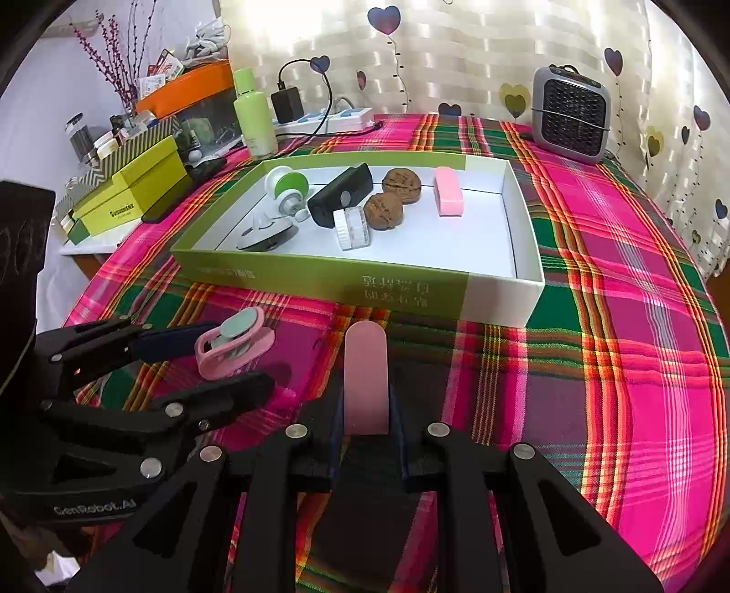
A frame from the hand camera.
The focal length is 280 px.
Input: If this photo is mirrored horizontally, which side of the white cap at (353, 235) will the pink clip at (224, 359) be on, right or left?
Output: Right
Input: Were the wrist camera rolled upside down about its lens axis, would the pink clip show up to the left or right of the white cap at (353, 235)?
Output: Right
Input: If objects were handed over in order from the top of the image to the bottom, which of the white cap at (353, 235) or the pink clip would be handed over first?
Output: The white cap
